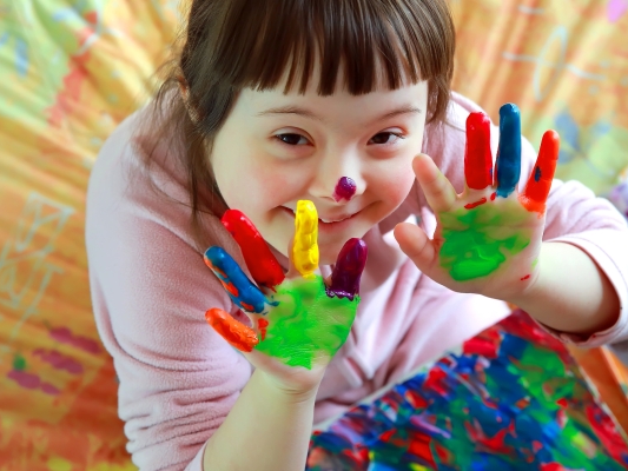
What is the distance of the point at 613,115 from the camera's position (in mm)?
1164

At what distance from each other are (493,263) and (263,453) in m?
0.27

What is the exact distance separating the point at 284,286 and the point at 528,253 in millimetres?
227

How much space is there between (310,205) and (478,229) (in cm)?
16

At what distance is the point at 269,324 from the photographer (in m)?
0.51

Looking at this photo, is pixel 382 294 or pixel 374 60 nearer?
pixel 374 60

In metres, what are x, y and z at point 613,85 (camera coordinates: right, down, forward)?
(0.53, -0.27, 1.18)

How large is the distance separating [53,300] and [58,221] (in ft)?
0.41

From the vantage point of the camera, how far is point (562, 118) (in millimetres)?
1161

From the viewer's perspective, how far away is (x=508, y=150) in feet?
1.66

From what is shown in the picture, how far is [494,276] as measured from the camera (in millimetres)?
599

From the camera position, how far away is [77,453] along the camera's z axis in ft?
2.94

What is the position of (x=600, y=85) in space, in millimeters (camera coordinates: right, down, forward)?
(506, -266, 1185)

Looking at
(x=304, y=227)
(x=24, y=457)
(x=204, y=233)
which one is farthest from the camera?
(x=24, y=457)

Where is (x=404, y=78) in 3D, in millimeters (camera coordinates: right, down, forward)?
(70, -122, 527)

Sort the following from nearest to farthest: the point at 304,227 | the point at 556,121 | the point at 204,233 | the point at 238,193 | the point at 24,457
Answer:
the point at 304,227, the point at 238,193, the point at 204,233, the point at 24,457, the point at 556,121

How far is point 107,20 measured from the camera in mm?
1167

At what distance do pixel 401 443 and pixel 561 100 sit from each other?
2.21ft

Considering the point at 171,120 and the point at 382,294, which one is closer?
the point at 171,120

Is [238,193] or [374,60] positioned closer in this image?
[374,60]

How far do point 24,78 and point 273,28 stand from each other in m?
0.77

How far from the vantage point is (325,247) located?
63 cm

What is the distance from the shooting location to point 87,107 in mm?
1123
